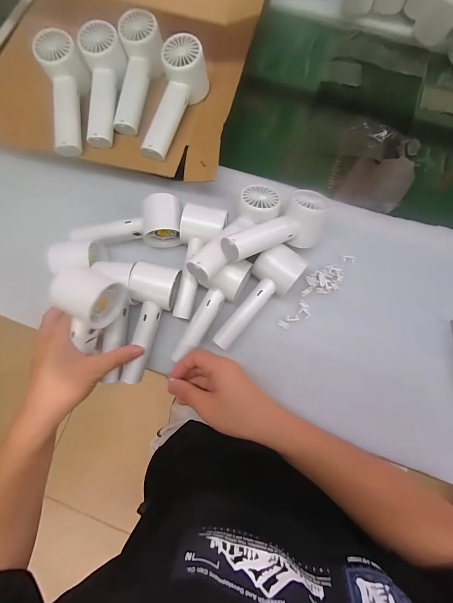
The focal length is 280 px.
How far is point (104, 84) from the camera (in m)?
0.374
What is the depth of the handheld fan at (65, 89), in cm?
39.2
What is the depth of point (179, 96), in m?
0.368
